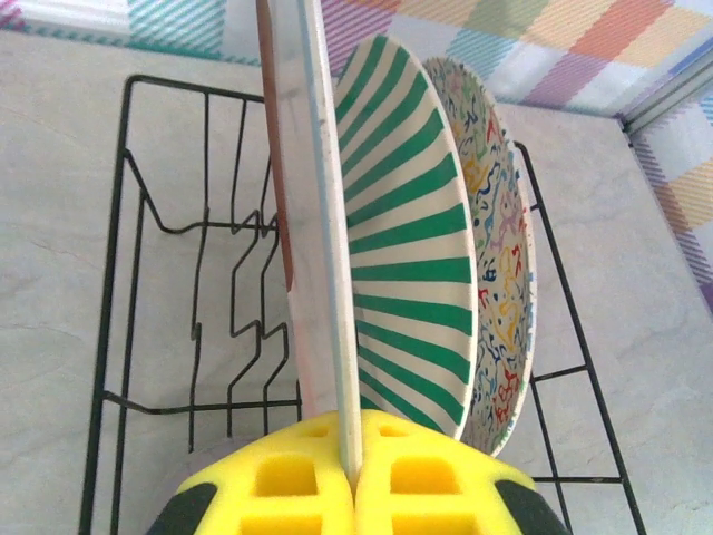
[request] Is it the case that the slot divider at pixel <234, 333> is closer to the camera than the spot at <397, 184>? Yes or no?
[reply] No.
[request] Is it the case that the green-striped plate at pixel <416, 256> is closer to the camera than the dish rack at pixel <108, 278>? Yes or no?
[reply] Yes.
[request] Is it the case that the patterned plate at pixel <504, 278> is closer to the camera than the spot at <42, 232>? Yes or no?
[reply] Yes.
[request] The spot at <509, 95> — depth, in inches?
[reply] 24.9 inches.
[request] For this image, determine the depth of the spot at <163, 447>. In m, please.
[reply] 0.307 metres.
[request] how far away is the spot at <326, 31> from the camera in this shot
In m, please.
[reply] 0.470 metres.
